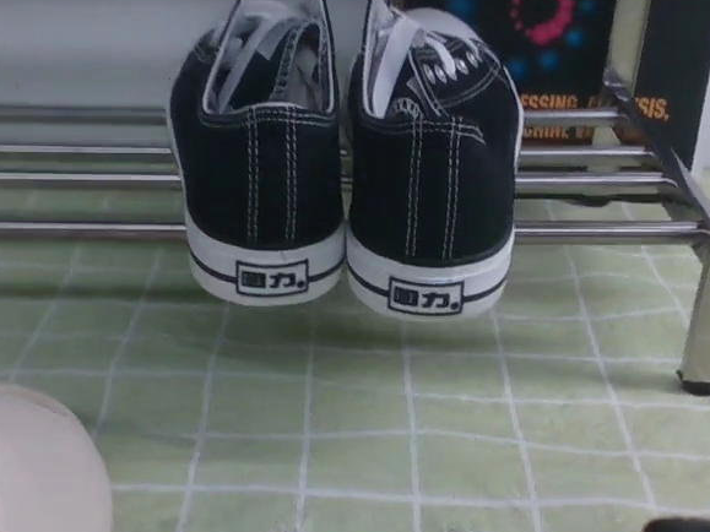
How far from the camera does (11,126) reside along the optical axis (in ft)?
2.531

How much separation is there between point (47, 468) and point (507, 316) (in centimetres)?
29.5

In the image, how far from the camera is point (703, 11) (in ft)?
2.257

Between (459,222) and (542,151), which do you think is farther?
(542,151)

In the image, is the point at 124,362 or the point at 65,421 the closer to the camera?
the point at 65,421

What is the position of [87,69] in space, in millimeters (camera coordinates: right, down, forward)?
(-186, -138, 771)

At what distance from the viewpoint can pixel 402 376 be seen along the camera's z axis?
55.6 centimetres

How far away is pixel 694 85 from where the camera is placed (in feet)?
2.314

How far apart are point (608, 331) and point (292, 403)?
177 mm

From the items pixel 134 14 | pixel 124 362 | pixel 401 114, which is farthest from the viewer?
pixel 134 14

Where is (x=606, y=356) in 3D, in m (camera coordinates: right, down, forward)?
(0.127, 0.046, 0.576)

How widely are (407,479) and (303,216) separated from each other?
12.4cm

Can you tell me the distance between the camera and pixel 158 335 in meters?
0.588

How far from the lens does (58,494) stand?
1.289 feet

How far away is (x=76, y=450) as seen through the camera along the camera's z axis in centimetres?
42.8

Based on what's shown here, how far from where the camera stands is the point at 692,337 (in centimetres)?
54.3

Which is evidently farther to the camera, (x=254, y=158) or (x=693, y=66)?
(x=693, y=66)

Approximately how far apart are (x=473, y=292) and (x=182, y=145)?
140 mm

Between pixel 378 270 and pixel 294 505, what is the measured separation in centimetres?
10.6

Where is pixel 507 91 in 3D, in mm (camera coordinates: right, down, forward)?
(60, -69, 454)

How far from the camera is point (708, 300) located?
21.02 inches

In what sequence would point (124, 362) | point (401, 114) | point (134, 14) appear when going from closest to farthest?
1. point (401, 114)
2. point (124, 362)
3. point (134, 14)

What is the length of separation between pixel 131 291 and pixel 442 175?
25.7 cm
